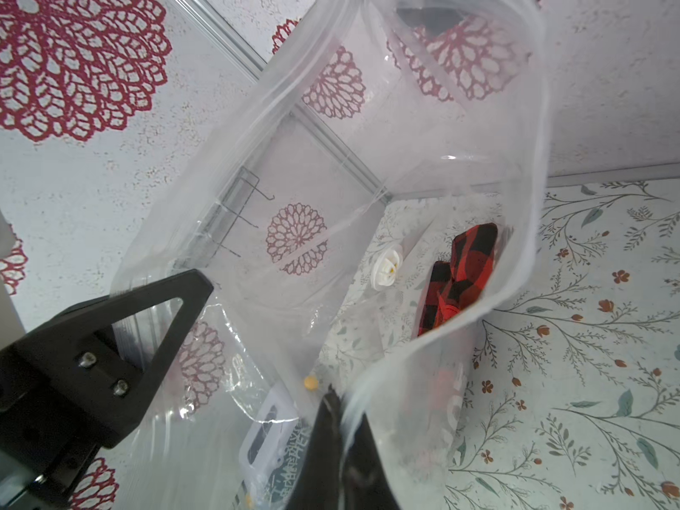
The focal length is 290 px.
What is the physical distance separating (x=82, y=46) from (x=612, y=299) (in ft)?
2.896

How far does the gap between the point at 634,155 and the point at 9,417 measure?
670 mm

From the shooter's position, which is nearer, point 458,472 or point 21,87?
point 458,472

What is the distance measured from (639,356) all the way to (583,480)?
0.457 ft

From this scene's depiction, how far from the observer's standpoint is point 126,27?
0.513m

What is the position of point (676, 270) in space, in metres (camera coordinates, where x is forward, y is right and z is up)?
(0.326, 0.388, -0.016)

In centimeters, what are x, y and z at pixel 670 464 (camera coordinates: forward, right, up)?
(27.1, 31.1, -18.4)

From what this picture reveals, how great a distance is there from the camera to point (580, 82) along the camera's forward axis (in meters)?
0.365

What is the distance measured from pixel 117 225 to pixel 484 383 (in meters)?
0.677

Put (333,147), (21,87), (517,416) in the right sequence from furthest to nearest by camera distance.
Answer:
(333,147) > (21,87) > (517,416)

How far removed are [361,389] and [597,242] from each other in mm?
471

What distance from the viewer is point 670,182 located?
14.44 inches

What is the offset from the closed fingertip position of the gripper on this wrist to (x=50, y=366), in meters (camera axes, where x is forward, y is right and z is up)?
(0.032, -0.130, 0.003)

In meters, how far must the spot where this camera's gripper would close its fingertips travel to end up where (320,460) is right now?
0.029

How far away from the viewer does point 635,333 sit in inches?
12.89

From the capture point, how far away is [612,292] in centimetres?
35.9

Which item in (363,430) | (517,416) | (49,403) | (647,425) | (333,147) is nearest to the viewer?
(363,430)

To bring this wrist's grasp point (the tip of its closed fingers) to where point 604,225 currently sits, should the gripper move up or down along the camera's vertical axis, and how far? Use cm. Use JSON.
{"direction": "up", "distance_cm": 8.8}

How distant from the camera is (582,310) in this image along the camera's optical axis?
0.373 meters

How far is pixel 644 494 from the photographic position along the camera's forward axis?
0.899ft

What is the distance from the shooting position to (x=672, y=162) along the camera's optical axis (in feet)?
1.267

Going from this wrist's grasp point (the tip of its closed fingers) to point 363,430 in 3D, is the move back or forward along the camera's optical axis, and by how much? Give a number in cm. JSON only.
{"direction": "back", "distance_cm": 1.9}

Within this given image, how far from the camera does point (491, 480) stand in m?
0.361

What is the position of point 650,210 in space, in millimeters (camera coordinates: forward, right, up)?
(370, 406, 55)

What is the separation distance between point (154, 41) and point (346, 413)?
2.352 feet

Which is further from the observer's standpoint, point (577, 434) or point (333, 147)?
point (333, 147)

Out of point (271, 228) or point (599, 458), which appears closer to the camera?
point (599, 458)
